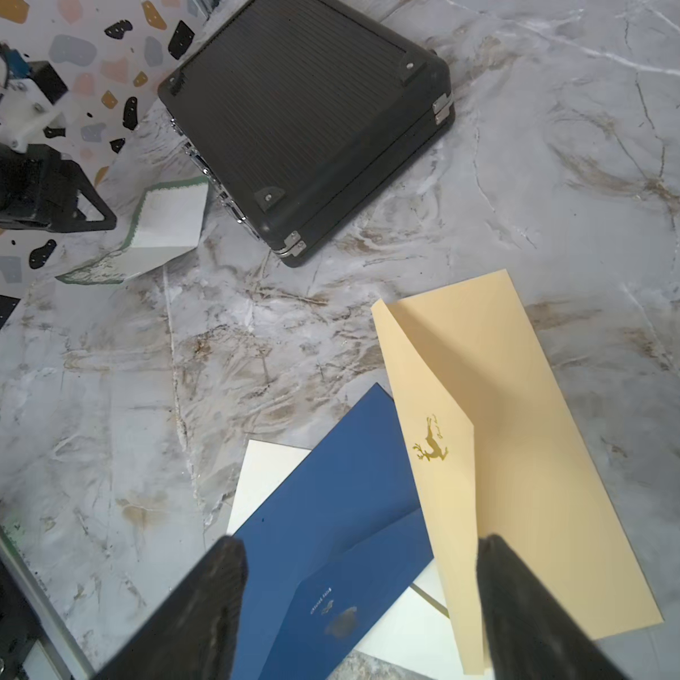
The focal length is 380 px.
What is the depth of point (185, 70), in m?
0.445
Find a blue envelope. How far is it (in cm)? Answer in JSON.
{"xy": [332, 488], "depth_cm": 28.3}
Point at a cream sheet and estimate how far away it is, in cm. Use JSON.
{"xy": [264, 477], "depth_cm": 30.8}
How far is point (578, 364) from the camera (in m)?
0.259
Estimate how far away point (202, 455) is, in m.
0.336
